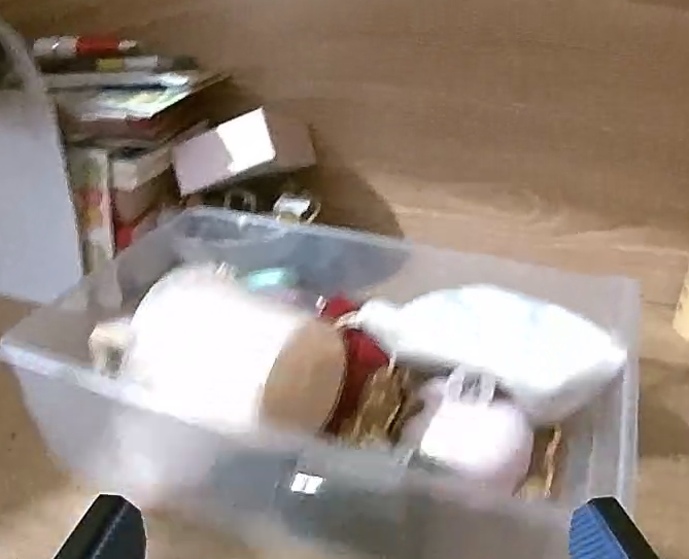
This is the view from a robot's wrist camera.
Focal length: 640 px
How far away from the viewer does the point at (283, 137) sit in centimeters?
40.2

Distance, the point at (321, 429) to the point at (283, 137) in centimeters?
22.2

i need the depth for the point at (411, 543)
I need it in centimeters.
20.3

How far is the point at (49, 217) from the point at (411, 543) in centimeters?
31.2

